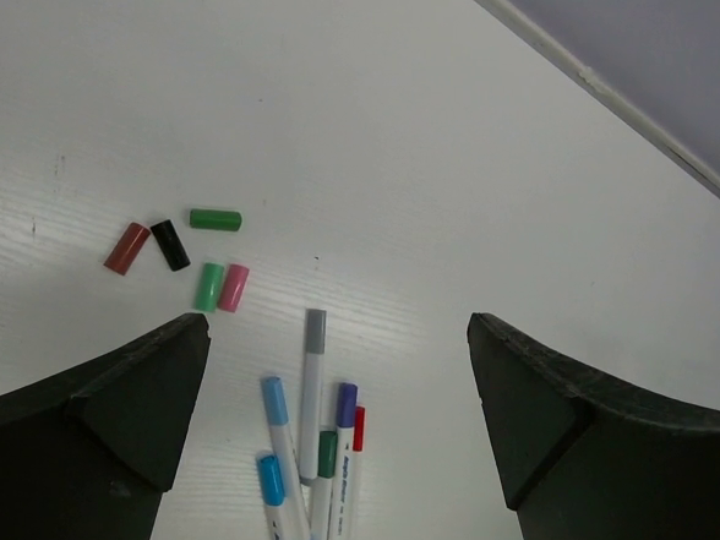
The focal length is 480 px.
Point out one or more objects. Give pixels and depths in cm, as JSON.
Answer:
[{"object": "pen caps", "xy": [214, 219], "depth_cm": 29.6}, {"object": "table", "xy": [451, 152], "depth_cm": 40.5}]

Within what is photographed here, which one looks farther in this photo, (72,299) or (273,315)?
(273,315)

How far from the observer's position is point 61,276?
260 mm

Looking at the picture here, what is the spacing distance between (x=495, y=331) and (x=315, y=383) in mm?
225

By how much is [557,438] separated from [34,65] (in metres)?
0.305

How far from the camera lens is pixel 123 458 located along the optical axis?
0.096 metres

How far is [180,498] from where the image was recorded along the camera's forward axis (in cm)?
29.1

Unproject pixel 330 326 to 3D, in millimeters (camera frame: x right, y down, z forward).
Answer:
(-22, 40, 345)

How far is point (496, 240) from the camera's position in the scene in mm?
432

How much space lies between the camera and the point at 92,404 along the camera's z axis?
0.085 meters

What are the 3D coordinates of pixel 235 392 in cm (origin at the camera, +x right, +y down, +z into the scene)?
(-8.1, 7.9, 31.0)

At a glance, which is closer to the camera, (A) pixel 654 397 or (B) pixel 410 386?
(A) pixel 654 397

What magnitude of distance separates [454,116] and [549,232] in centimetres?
15.3

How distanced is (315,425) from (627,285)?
0.401 metres

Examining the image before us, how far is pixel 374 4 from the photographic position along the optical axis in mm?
366

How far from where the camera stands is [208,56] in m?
0.302

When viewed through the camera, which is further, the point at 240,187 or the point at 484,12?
the point at 484,12

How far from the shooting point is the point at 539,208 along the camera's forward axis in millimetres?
462
